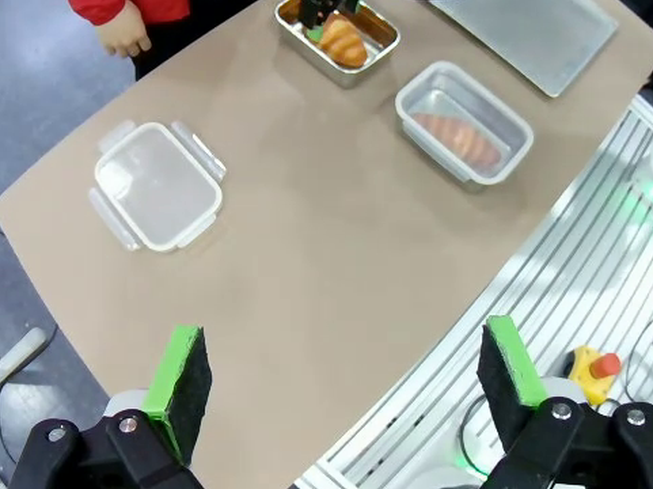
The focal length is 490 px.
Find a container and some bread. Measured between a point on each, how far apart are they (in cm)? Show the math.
Container: pixel (443, 91), depth: about 75.8 cm
Bread: pixel (470, 146), depth: about 72.4 cm
Gap across the image: about 9.6 cm
Depth gap = 75.8 - 72.4 = 3.4 cm
Straight-line distance = sqrt(gap across the image^2 + depth gap^2) = sqrt(9.6^2 + 3.4^2) = 10.2 cm
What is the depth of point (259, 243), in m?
0.650
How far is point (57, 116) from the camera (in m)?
1.712
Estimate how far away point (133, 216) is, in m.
0.647
